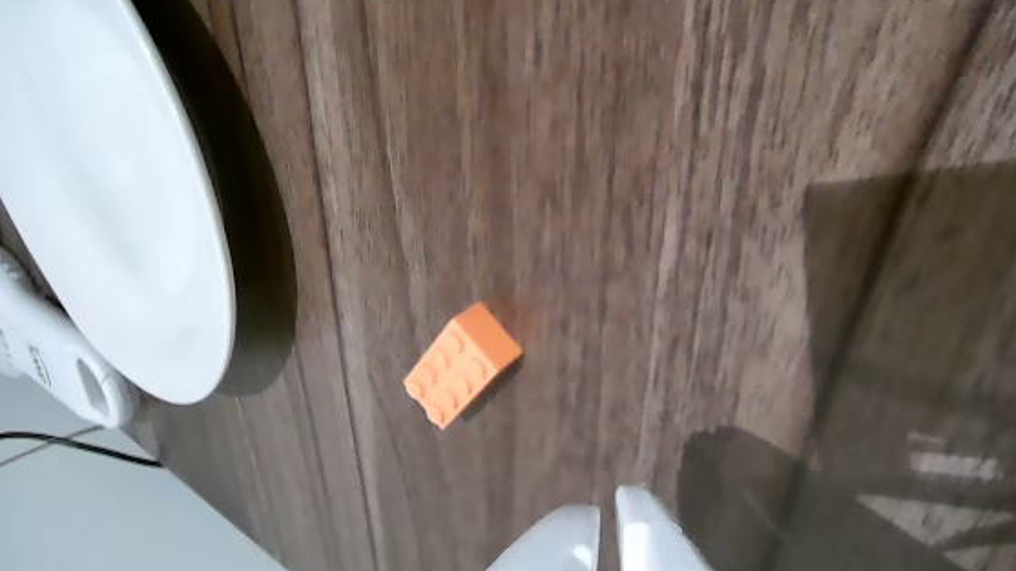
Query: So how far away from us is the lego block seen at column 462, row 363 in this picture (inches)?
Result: 6.2 in
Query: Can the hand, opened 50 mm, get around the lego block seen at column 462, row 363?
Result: Yes
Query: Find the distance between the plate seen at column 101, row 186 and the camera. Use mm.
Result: 263 mm
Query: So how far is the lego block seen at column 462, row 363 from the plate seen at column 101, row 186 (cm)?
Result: 20.1 cm
